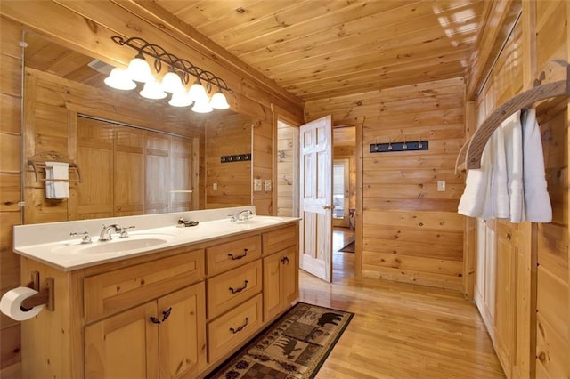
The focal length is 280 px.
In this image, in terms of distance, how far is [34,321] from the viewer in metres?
1.22

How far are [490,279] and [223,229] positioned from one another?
6.72ft

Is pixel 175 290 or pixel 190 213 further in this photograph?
pixel 190 213

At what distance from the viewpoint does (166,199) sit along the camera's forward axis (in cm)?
206

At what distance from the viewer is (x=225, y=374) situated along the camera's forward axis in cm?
169

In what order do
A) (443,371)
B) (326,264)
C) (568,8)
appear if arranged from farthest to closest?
(326,264) > (443,371) > (568,8)

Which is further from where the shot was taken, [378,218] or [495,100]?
[378,218]

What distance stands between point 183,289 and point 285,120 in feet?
8.36

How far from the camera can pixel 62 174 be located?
58.8 inches

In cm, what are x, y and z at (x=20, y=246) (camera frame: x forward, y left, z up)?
(130, 123, -27)

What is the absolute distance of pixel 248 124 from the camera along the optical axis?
2855 mm

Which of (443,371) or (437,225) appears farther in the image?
(437,225)

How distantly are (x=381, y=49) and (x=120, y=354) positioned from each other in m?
2.79

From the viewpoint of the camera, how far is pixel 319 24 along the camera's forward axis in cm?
209

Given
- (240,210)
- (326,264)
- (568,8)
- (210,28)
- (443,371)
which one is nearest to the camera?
(568,8)

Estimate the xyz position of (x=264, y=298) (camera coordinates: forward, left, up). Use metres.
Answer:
(2.11, 0.16, -0.82)

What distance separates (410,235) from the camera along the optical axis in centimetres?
333

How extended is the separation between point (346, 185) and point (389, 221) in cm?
453

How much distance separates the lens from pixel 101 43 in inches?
64.1

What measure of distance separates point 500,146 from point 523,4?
2.43 ft

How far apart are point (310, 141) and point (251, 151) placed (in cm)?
103

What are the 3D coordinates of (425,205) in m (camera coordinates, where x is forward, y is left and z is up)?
(3.26, -1.64, -0.19)

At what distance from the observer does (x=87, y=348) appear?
109 centimetres
